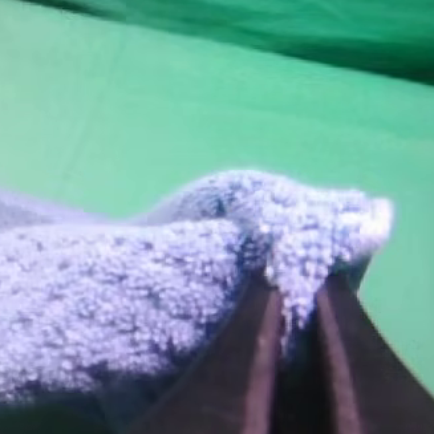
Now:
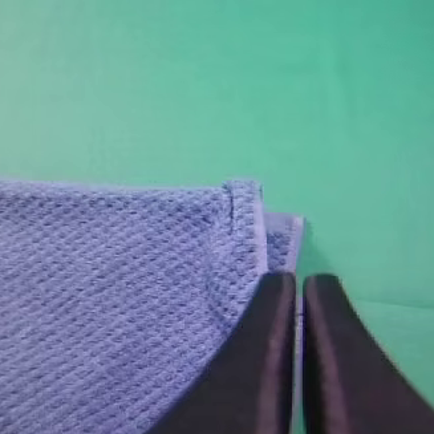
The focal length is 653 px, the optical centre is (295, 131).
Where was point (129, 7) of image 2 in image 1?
[169, 169]
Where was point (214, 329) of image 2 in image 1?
out of view
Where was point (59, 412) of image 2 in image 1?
out of view
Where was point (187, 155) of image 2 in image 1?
hidden
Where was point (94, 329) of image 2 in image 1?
out of view
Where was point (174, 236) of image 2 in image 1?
out of view
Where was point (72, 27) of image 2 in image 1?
[96, 194]
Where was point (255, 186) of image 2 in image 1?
out of view
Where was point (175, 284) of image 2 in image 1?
out of view
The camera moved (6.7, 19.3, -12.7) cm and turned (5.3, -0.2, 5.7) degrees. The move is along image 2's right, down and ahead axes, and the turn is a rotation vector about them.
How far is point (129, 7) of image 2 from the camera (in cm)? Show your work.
In image 1: (169, 169)
Lens distortion: small
With the camera's turn undone = (169, 169) rotated by (-5.3, 0.2, -5.7) degrees = (177, 242)
Disparity in y = 242 - 7 = 235 px
Pixels from centre = 242 - 131 = 111 px
Depth = (focal length * move down - pixels from centre * move ahead) / disparity = (653 * 19.3 - 111 * (-12.7)) / 235 = (12602.9 - (-1409.7)) / 235 = 14012.6 / 235 = 59.6 cm
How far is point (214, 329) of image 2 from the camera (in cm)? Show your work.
In image 1: out of view, so can't triangulate
Depth ≈ 40.1 cm
